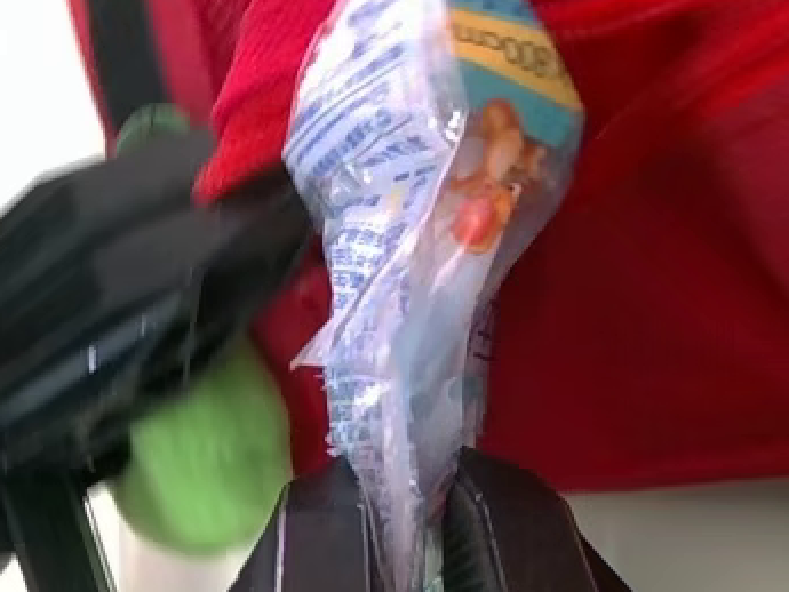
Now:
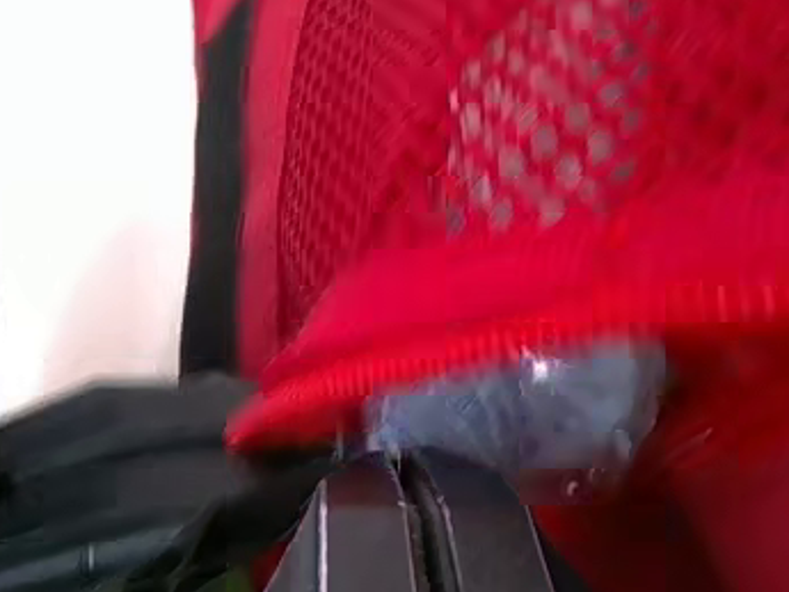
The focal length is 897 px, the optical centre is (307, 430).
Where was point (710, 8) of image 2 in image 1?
out of view
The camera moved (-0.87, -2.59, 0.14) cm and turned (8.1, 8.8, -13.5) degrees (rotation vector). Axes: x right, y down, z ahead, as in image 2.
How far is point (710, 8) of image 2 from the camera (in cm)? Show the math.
In image 1: out of view, so can't triangulate
Estimated depth ≈ 8.9 cm
